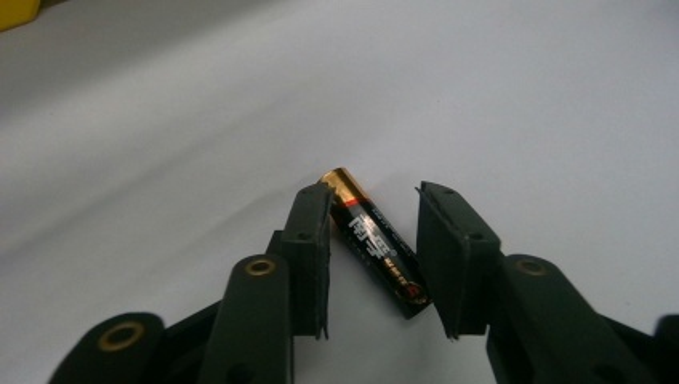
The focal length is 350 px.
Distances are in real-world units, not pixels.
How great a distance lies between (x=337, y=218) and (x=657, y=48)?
180mm

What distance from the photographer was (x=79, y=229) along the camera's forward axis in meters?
0.11

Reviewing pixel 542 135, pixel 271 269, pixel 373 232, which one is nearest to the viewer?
pixel 271 269

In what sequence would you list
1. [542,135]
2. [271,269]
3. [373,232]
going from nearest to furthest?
[271,269] → [373,232] → [542,135]

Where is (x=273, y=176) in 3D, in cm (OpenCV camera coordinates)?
(-2.4, -0.5, 12.2)

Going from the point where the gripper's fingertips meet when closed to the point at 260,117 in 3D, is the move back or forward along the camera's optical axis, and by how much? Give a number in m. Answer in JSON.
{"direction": "forward", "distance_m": 0.019}

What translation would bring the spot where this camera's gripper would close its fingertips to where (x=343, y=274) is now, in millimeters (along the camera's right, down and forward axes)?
(-8, 19, -4)

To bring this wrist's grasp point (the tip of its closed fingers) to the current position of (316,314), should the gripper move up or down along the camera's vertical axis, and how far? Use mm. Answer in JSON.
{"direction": "down", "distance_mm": 18}

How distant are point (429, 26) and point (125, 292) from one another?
16.1 cm

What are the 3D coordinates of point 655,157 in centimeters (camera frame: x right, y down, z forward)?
(12.6, -1.4, 13.8)

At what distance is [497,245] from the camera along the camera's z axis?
0.07 meters

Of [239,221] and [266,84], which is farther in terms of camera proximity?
[266,84]

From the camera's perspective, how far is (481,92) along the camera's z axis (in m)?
0.15

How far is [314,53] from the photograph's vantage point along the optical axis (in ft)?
0.49

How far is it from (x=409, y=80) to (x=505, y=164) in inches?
2.02

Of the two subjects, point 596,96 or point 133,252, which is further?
point 596,96

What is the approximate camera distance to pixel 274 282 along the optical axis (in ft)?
0.21

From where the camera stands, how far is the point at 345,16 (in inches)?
6.27

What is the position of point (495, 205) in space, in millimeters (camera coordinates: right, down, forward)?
(56, 5, 124)

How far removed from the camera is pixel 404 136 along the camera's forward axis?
13.4 cm

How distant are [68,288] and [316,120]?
0.10m

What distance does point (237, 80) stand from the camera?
0.14 m

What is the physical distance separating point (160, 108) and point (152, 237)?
52 mm

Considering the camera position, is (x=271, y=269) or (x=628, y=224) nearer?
(x=271, y=269)

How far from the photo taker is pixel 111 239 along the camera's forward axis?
0.358 feet

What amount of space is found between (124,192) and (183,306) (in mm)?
45

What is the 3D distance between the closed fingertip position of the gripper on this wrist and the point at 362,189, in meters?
0.01
